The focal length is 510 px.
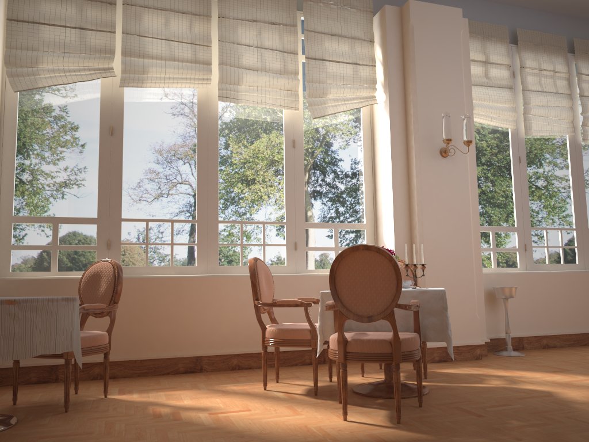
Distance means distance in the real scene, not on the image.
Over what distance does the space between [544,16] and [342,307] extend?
5.44 m

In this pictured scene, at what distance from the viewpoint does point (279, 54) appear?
4804 mm

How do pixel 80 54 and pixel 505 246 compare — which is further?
pixel 505 246

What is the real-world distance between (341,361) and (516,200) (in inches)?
151

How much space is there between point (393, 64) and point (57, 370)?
403 centimetres

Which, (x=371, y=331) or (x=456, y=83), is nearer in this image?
(x=371, y=331)

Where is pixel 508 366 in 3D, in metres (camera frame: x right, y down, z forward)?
(1.82, 1.18, 4.34)

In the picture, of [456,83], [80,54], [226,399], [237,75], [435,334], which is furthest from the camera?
[456,83]

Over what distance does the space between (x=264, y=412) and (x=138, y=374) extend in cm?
165

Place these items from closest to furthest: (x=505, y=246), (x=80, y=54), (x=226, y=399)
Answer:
(x=226, y=399) < (x=80, y=54) < (x=505, y=246)

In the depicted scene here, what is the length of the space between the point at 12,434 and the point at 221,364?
6.41 ft

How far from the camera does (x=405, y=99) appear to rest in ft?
16.3

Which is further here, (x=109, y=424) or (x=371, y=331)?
(x=371, y=331)

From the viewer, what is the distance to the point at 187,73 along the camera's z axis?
4462mm

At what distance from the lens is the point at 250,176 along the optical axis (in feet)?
15.7

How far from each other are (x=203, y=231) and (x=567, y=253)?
4.15 meters

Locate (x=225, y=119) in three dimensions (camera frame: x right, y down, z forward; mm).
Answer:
(-648, -1002, 4771)

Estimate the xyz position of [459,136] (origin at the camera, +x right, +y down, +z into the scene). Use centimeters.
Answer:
(160, -88, 495)

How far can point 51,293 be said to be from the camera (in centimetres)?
401

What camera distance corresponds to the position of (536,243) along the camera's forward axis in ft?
18.8

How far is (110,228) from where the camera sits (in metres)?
4.34

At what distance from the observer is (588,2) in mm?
6072

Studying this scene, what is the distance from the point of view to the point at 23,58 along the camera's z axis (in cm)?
407
